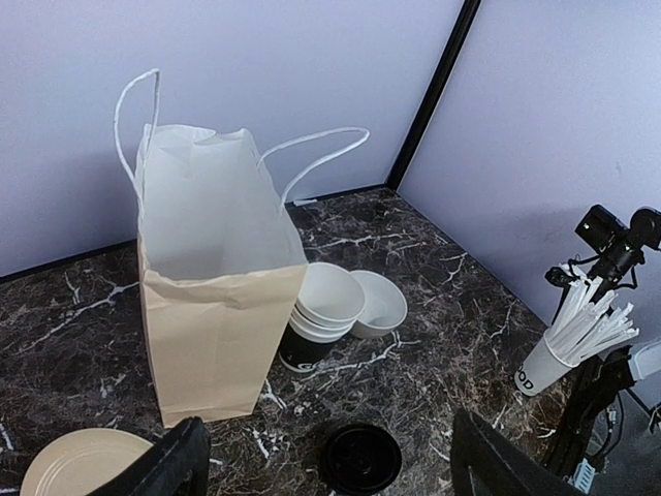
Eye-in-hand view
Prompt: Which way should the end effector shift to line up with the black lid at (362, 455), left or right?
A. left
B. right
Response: B. right

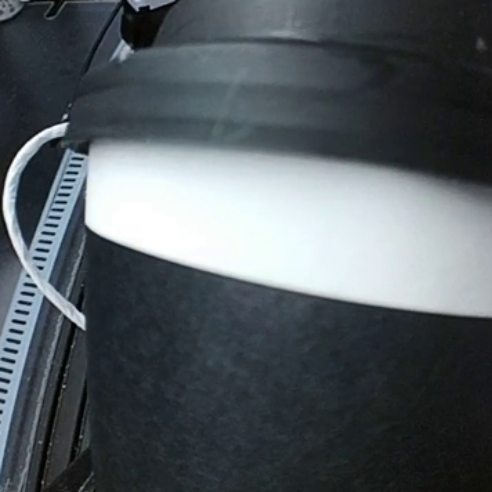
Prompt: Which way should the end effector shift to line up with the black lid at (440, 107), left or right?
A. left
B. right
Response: B. right

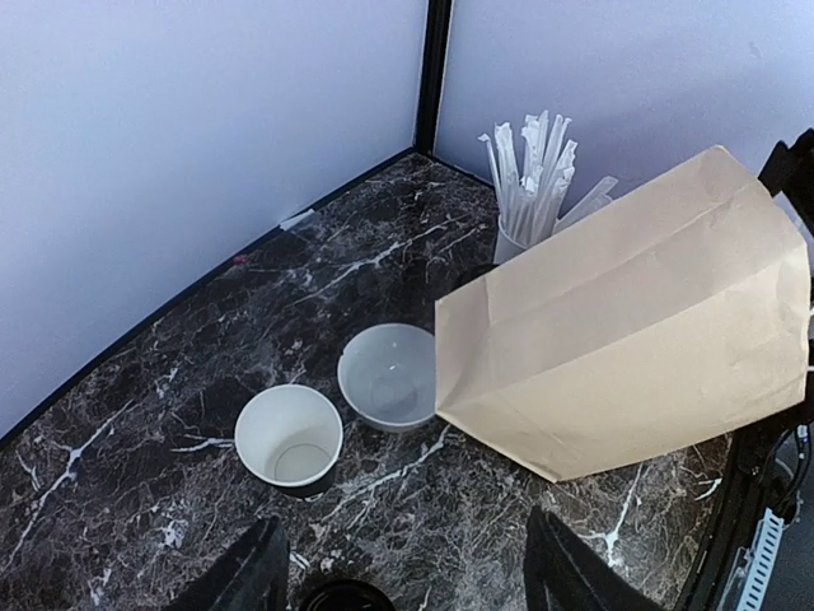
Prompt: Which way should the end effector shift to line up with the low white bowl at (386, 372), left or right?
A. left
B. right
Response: A. left

